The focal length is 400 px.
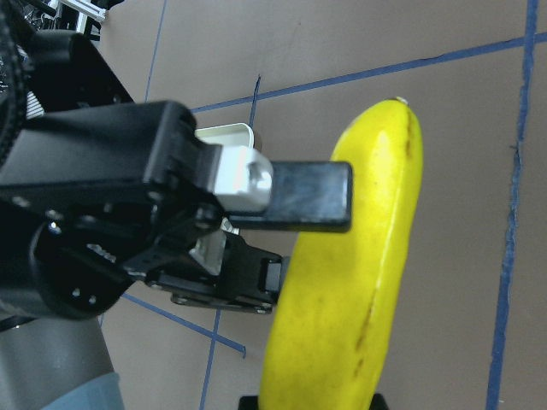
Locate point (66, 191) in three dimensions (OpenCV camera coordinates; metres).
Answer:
(-0.066, -0.004, 0.126)

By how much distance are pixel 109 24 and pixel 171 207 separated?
4.325ft

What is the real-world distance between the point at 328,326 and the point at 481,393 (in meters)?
0.31

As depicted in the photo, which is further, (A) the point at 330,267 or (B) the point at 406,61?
(B) the point at 406,61

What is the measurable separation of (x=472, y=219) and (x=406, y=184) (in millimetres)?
292

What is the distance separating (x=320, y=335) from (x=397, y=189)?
5.9 cm

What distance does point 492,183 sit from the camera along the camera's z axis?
1.273 ft

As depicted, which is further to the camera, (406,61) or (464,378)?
(406,61)

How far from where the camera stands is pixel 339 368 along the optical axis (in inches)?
5.28

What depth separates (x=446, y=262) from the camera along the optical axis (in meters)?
0.40

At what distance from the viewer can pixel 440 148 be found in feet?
1.41

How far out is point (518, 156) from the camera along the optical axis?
1.237 ft

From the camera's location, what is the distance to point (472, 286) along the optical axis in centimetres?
38.4

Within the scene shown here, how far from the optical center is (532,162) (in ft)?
1.21

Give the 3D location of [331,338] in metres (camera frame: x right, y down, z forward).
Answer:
(0.020, 0.047, 0.137)

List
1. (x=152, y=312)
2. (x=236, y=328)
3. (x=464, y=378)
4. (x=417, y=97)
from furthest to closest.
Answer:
(x=152, y=312) → (x=236, y=328) → (x=417, y=97) → (x=464, y=378)

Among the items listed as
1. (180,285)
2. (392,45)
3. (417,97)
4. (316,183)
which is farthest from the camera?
(392,45)

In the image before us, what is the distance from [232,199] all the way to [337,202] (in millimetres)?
33

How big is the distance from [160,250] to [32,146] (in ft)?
0.19

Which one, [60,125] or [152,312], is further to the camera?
[152,312]

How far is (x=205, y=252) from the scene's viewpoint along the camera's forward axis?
0.18m

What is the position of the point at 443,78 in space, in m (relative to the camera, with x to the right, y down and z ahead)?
(0.189, -0.141, 0.443)

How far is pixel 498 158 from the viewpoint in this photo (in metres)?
0.39
